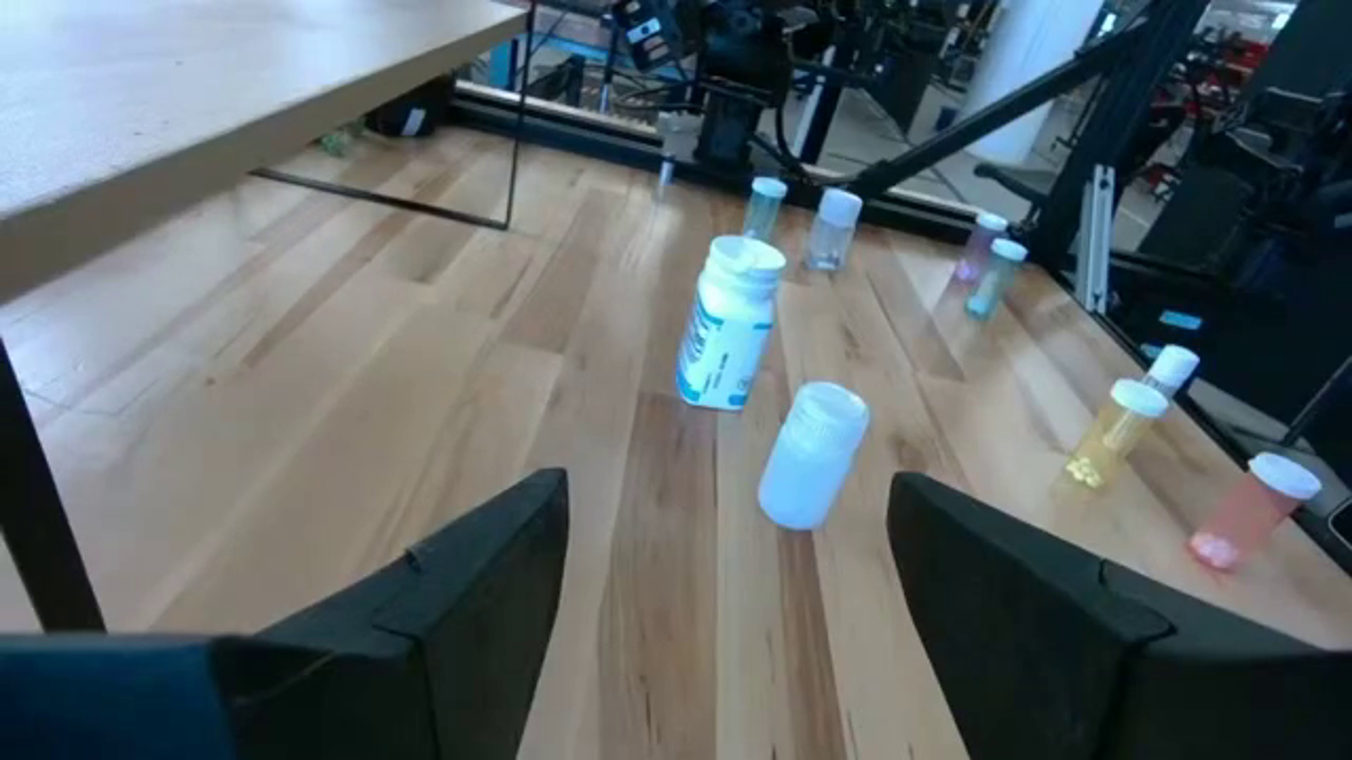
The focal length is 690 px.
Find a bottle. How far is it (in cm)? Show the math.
Location: (729, 326)
Endpoints: (710, 406), (750, 240)
Apparent size = sqrt((750 - 710)^2 + (406 - 240)^2) = 171 px
True size ≈ 9.1 cm
Depth = focal length * true size / apparent size = 690 * 9.1 / 171 = 36.7 cm
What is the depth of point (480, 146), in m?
0.653
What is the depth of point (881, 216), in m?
0.722
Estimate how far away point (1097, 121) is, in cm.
67.0
